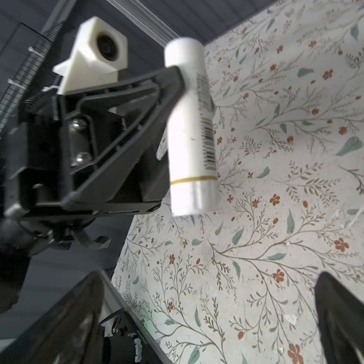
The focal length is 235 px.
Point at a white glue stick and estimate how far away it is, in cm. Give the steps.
Location: (191, 134)
Edge pixels: (186, 37), (195, 214)
Apparent size = sqrt((195 - 186)**2 + (214 - 37)**2) = 177 px
Real size ~ 8.9 cm
Depth = focal length * real size / apparent size = 235 * 8.9 / 177 = 11.8 cm
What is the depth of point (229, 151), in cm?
47.4
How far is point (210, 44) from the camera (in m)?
0.741
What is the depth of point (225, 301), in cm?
35.0
